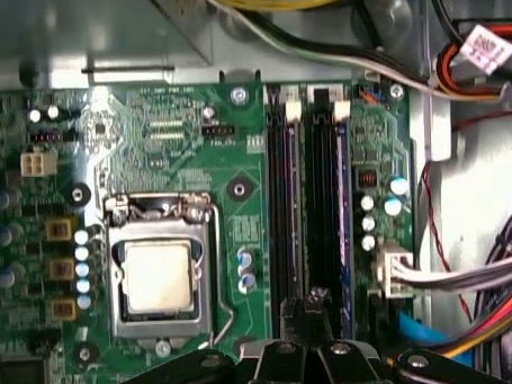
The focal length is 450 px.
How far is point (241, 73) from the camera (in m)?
0.22
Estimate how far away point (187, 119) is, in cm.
20.7
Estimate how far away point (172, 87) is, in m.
0.21
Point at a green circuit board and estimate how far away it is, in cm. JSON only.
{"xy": [21, 345], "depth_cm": 20.7}
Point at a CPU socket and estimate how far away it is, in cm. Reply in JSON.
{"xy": [159, 232], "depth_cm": 20.2}
